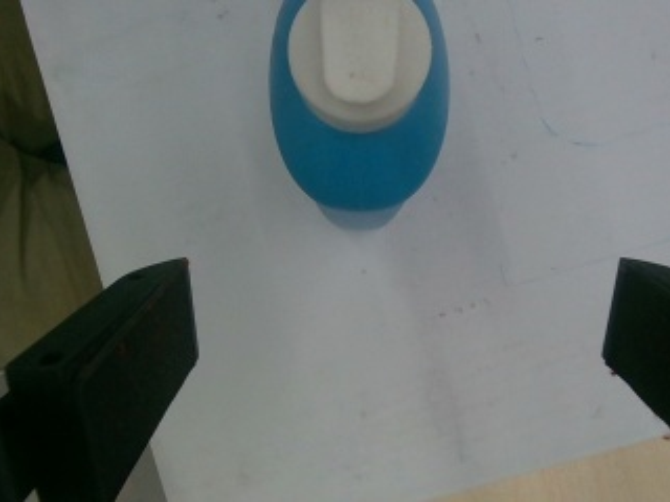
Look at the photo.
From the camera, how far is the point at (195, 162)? 30 centimetres
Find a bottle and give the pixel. (359, 103)
